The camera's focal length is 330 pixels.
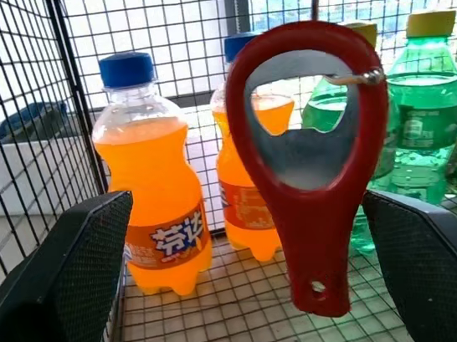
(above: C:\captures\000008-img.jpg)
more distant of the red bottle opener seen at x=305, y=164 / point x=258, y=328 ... point x=258, y=328
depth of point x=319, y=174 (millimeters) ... 92
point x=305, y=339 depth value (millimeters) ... 206
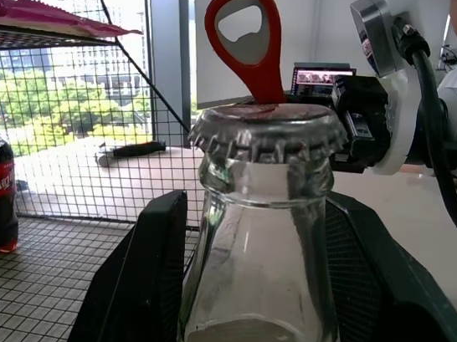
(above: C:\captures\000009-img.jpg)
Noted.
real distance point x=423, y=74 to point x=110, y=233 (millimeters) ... 317
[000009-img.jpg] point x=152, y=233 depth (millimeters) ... 78
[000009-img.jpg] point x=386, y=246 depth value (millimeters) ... 68
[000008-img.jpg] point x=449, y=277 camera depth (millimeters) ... 63
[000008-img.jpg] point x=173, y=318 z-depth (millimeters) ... 227
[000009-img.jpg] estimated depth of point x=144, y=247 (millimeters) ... 74
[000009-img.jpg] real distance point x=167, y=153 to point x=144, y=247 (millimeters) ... 616
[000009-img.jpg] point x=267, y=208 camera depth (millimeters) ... 73
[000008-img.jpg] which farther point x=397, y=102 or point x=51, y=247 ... point x=397, y=102
